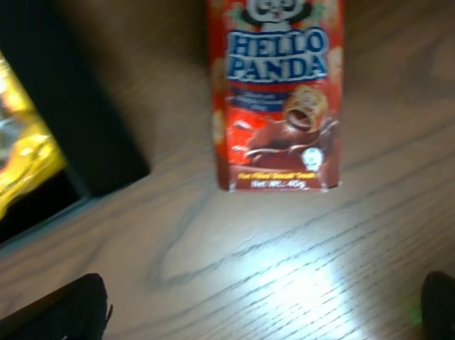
To line the gripper up with the Hello Panda box located at (276, 36), it needs to move 0.8 centimetres right.
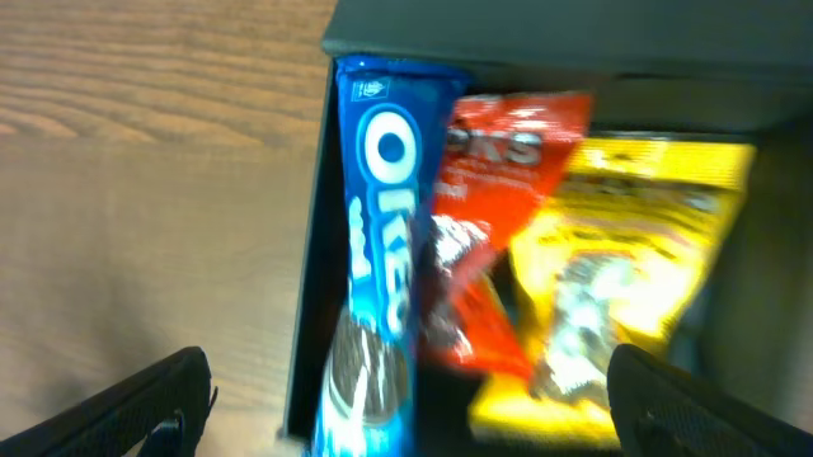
To line the gripper up with the packet located at (614, 253), it needs to move 9.6 centimetres right.
